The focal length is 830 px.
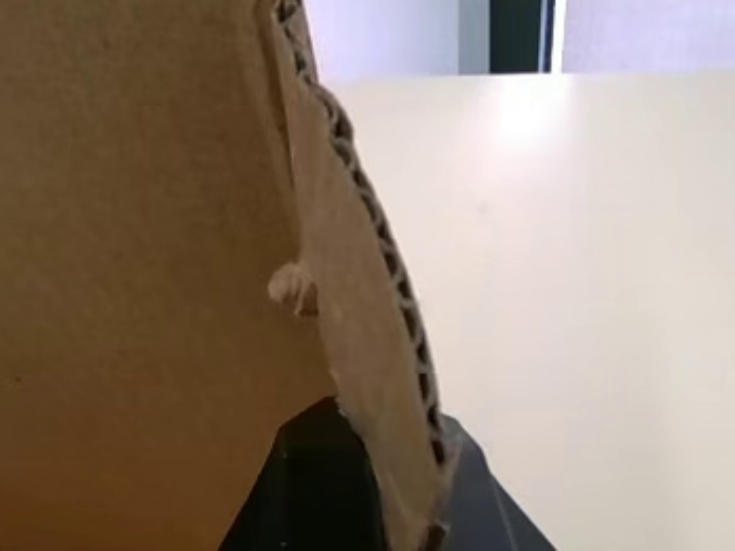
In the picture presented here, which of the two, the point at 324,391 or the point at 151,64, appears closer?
the point at 151,64

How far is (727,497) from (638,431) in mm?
38

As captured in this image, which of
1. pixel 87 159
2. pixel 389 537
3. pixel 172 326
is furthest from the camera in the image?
pixel 172 326

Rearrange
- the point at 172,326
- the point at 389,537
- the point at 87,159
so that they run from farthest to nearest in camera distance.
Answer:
the point at 172,326, the point at 87,159, the point at 389,537

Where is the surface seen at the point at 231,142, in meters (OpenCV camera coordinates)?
(-0.014, -0.013, 0.083)

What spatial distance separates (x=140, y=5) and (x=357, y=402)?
0.133 ft

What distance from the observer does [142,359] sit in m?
0.12

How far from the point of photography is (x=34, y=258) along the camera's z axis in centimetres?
10.7

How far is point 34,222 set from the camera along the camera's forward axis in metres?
0.10

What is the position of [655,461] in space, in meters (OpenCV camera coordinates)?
(0.100, 0.065, 0.294)

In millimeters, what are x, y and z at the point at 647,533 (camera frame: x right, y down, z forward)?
(90, 84, 270)

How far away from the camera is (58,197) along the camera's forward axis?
96 mm

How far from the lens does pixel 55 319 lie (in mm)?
117

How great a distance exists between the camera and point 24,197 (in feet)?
0.32

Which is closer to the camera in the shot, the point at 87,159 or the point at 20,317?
the point at 87,159

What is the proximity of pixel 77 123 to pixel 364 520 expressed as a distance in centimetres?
5.1

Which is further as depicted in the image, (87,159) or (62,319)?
(62,319)

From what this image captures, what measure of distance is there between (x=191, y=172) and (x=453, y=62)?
707 millimetres

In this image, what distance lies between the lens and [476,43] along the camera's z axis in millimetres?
752

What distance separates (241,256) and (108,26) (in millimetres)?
30

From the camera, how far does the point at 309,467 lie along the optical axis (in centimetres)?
7.1

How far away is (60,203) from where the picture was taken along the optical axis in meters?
0.10

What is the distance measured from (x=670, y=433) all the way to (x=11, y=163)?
10.56 inches
